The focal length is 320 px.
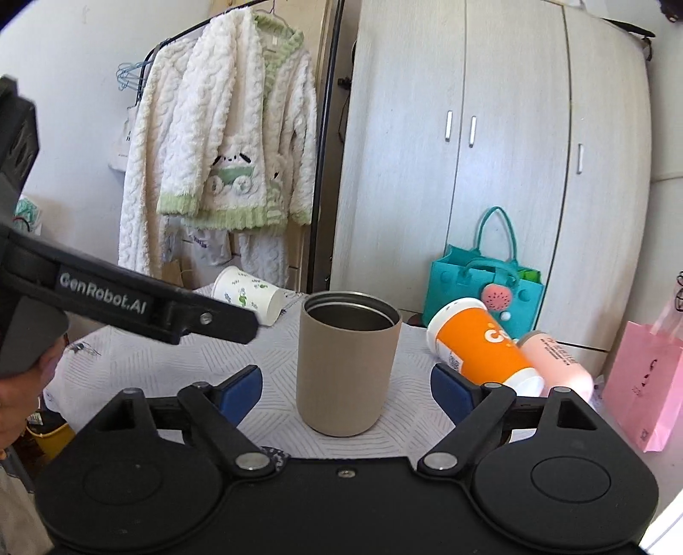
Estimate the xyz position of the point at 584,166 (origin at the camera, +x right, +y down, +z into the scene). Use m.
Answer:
(0.731, -0.400, 0.705)

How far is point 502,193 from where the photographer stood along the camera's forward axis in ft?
2.685

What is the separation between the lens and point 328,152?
113.3cm

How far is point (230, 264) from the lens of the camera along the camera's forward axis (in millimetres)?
1361

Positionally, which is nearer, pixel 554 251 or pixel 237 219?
pixel 237 219

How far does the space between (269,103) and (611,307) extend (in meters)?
1.243

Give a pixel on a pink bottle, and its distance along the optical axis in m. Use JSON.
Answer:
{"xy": [559, 361], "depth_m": 0.285}

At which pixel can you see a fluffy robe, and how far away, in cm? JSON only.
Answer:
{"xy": [222, 150], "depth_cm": 66.4}

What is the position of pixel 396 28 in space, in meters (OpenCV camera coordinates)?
(0.161, -0.854, 0.730)

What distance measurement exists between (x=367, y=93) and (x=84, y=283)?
1000mm

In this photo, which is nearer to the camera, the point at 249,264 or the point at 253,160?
the point at 253,160

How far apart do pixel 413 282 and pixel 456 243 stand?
18.0cm

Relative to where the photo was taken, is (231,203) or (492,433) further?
(231,203)

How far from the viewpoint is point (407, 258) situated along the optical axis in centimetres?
96.4

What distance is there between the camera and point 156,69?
0.640 m

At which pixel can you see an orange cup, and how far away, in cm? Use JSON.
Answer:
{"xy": [480, 348], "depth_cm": 29.9}

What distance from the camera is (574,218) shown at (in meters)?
0.766

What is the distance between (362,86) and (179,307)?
0.985 meters

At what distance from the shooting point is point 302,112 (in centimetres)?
84.3

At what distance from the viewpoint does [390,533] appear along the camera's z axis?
0.128 ft
